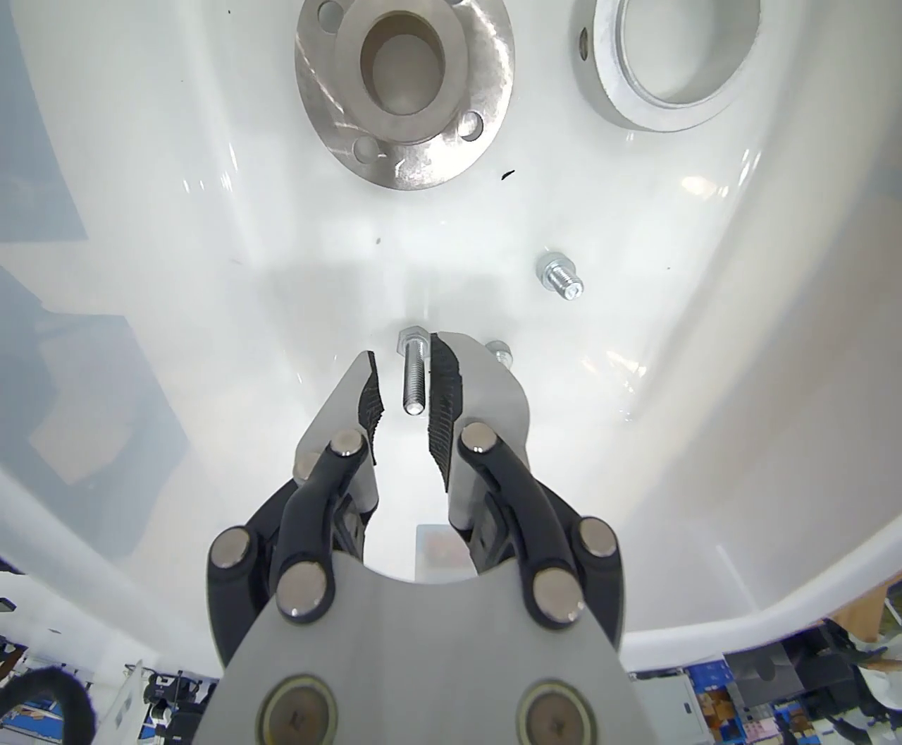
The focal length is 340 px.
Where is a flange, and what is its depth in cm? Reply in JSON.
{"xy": [368, 24], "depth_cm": 6.7}
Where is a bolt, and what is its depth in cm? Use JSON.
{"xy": [555, 270], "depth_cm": 11.8}
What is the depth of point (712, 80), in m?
0.081
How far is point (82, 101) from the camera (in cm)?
9.0
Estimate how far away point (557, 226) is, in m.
0.114
